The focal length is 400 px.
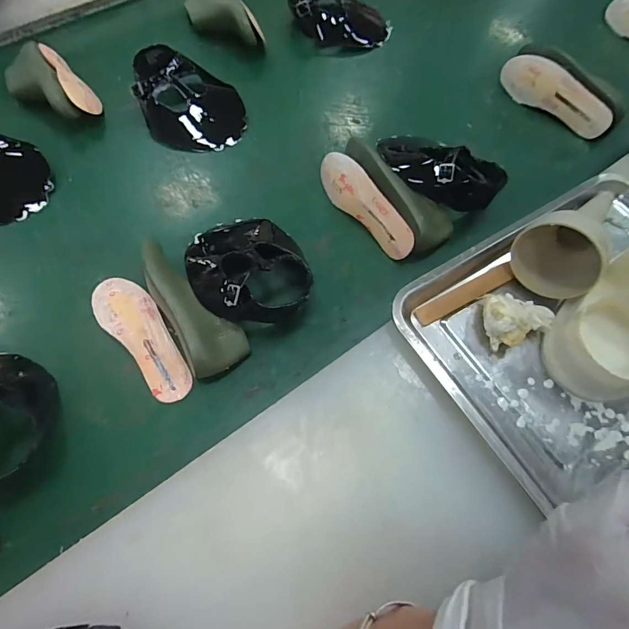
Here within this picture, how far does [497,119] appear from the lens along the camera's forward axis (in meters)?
0.69

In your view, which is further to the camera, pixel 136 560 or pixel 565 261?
pixel 565 261

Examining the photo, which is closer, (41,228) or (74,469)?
(74,469)

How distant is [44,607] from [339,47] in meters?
0.90

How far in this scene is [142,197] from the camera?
23.05 inches

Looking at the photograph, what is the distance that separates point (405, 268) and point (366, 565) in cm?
34.7

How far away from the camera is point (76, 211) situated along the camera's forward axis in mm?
578

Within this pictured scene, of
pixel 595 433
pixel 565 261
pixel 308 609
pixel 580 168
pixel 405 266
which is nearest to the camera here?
pixel 308 609

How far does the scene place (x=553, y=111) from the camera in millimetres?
661

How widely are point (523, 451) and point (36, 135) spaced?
2.658 feet

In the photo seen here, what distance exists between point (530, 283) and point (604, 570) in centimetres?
39.8

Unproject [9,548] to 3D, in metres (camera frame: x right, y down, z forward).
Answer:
(-0.314, 0.241, 0.410)

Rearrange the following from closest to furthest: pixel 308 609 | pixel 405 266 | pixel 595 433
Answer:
1. pixel 308 609
2. pixel 595 433
3. pixel 405 266

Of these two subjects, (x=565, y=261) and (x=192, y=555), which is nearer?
(x=192, y=555)

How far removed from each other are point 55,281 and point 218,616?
44.2cm

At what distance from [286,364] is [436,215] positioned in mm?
284

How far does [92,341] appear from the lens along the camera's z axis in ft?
1.62

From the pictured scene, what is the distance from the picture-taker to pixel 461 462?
1.261 feet

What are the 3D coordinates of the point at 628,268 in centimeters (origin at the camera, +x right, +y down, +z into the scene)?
(30.7, -4.5, 39.0)

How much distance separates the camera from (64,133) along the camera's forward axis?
644mm

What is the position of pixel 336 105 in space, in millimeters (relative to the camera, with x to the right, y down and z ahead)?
(38, -356, 681)

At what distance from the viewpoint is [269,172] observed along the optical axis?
0.60 m

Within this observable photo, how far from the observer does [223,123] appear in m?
0.65
